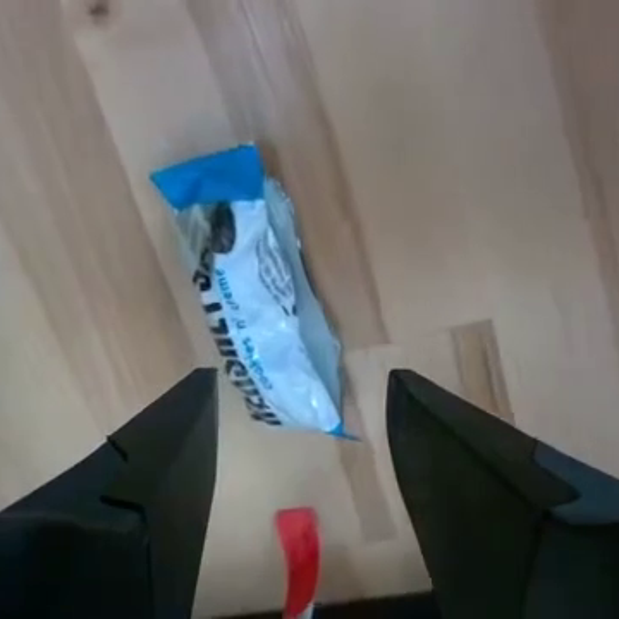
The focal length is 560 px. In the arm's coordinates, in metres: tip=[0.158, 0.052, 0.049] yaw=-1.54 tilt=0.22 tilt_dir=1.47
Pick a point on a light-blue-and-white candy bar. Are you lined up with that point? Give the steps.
Light-blue-and-white candy bar: pixel (258, 327)
Going straight down, the gripper lands at: (344, 308)
Gap right in the image ≈ -0.020 m
Gap up in the image ≈ 0.000 m
Image right, in the arm's axes = (cos(yaw), sin(yaw)) = (cos(-1.54), sin(-1.54)) = (0.031, -1.000)
Image up, in the arm's axes = (-sin(yaw), cos(yaw)) = (1.000, 0.031)
Move = gap right × image right + gap up × image up = -0.020 × (0.031, -1.000) + 0.000 × (1.000, 0.031) = (-0.001, 0.020) m
New position = tip + move = (0.158, 0.052) + (-0.001, 0.020) = (0.157, 0.072) m
Distance to move = √((-0.001)² + 0.020²) = 0.02002 m
Lined up (within 0.02 m)? 0.02002 ≥ 0.02, so no
